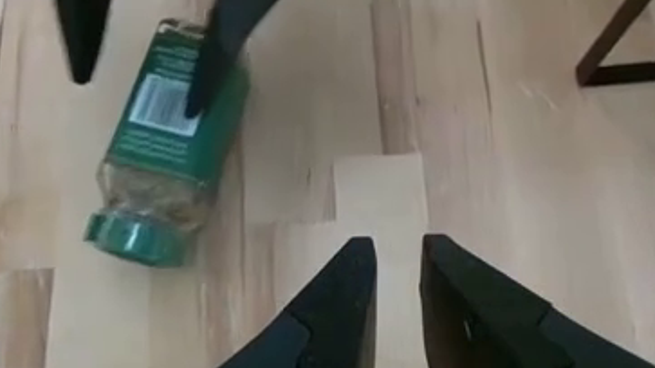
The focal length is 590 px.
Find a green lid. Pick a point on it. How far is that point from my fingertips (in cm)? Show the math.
Where the fingertips would meet: at (401, 262), depth: about 10.9 cm
Green lid: at (141, 240), depth: about 25.0 cm
Ahead = object depth - fingertip depth = 25.0 - 10.9 = 14.1 cm
Right of the fingertips: about -9.7 cm
Down from the fingertips: about 1.5 cm
Distance = sqrt(ahead^2 + right^2 + down^2) = sqrt(14.1^2 + (-9.7)^2 + 1.5^2) = 17.2 cm
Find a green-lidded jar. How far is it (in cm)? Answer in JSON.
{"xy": [161, 166], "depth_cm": 24.4}
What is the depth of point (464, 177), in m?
0.288
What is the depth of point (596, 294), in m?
0.269
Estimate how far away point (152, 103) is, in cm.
25.1
